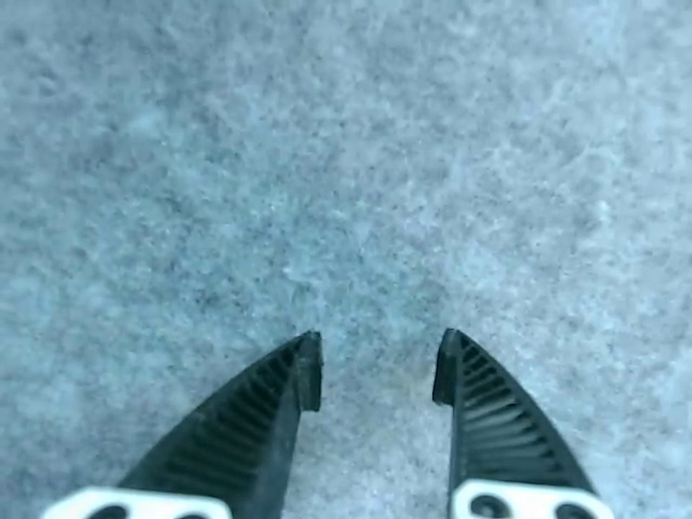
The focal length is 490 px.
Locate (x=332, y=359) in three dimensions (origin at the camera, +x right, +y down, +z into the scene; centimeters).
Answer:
(-0.6, 2.6, 12.7)

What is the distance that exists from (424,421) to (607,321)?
0.183 feet

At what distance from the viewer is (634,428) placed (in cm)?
13.4

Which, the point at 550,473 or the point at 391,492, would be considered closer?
the point at 550,473

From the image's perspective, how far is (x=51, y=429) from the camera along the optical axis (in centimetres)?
12.3

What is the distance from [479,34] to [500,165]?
3.3 centimetres

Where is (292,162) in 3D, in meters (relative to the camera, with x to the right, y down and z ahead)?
(-0.016, -0.024, 0.122)

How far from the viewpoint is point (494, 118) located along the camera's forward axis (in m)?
0.12

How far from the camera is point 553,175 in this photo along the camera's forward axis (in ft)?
0.41

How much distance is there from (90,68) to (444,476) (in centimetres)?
13.7

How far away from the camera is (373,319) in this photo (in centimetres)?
12.6

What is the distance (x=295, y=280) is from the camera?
0.12 metres

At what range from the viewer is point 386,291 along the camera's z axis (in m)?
0.13

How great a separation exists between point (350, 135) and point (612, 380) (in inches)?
3.77

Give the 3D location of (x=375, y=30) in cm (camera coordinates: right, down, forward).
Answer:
(0.5, -5.7, 12.1)

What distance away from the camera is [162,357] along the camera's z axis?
12.3 cm

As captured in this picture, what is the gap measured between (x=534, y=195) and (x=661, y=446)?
0.258ft

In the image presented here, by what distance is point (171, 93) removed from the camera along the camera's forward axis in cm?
11.9

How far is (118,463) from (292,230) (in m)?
0.07
